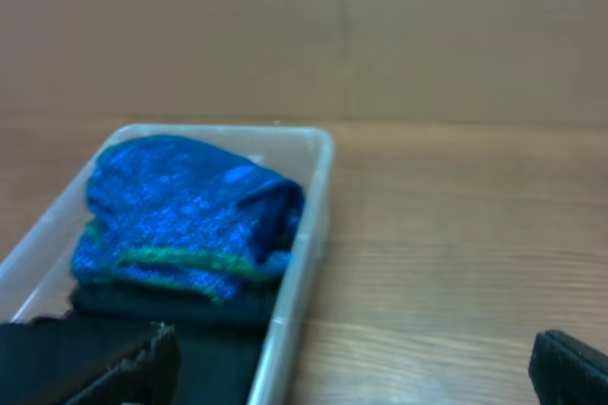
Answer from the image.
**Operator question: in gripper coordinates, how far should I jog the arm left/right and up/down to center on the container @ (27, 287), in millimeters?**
312 to the left / 144 down

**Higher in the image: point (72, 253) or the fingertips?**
point (72, 253)

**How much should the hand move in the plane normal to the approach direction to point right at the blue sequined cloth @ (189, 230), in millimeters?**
147 to the left / 84 down

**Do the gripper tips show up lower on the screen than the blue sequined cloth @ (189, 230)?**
yes

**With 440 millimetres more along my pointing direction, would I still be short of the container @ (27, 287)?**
no

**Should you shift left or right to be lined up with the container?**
left

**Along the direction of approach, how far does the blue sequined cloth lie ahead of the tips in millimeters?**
224

